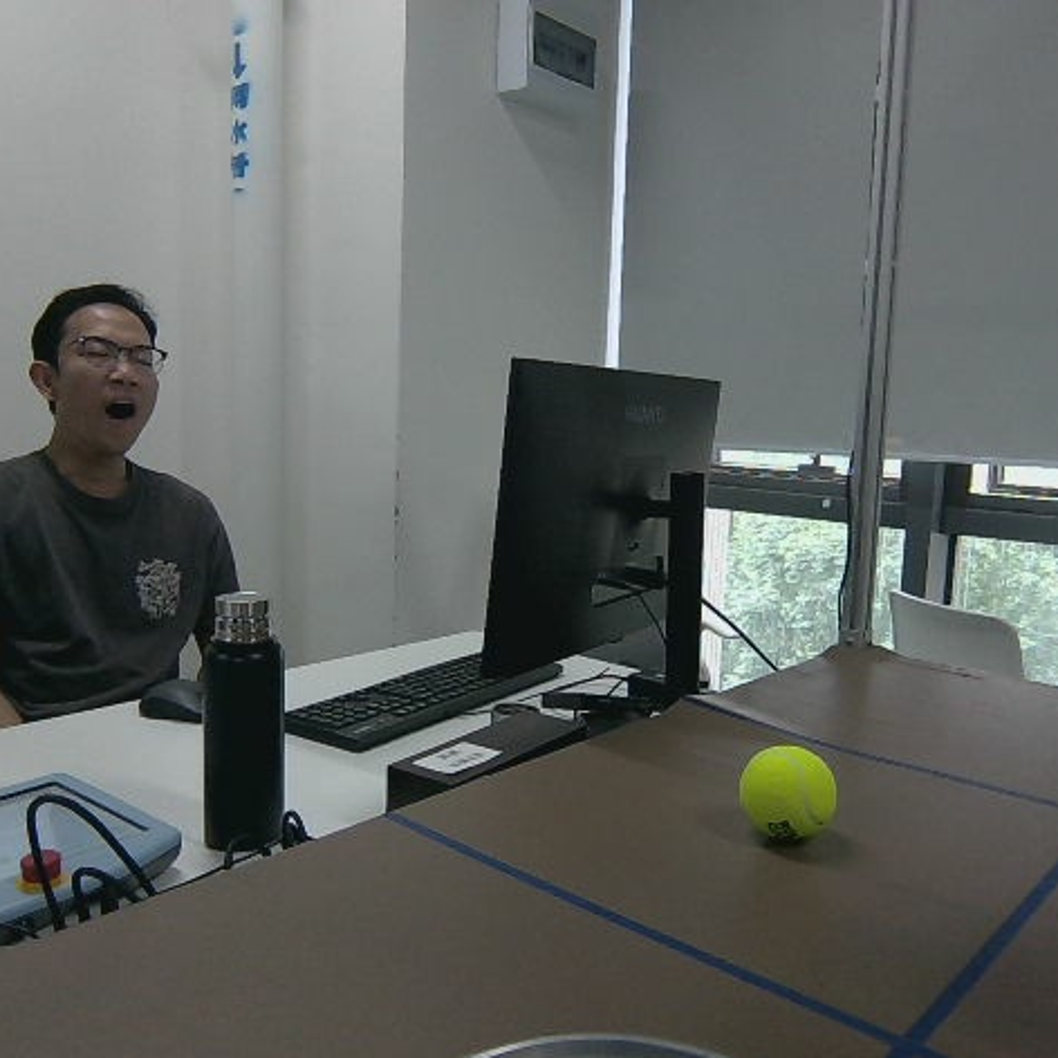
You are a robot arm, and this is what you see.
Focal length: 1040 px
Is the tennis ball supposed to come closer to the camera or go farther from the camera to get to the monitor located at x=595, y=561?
farther
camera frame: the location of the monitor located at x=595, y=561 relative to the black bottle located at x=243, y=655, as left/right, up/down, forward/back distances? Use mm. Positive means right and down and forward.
318, -78, 248
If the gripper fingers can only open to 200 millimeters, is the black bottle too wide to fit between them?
No
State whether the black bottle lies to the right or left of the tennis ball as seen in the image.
left
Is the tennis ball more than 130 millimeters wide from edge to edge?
No
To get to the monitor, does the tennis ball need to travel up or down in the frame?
up
